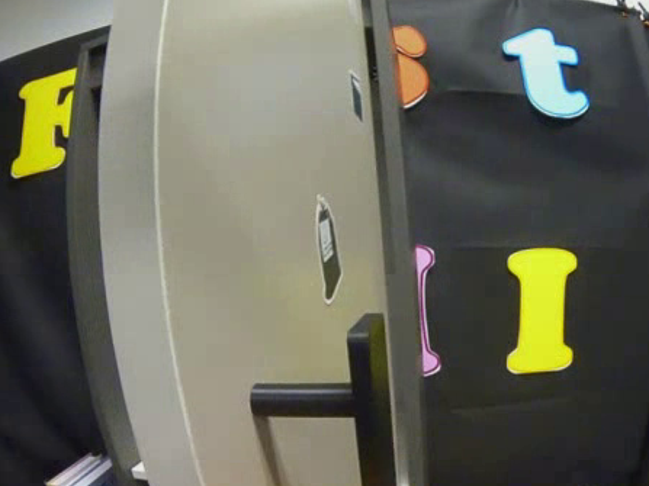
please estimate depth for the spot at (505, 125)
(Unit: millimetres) 933 millimetres.
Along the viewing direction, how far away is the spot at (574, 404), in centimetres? 86.4 centimetres.
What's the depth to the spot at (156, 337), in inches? 3.7 inches.
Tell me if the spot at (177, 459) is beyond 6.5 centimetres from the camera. Yes.
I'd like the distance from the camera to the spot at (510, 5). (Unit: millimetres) 952 millimetres.
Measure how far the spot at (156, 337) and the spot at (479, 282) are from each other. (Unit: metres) 0.897 metres.
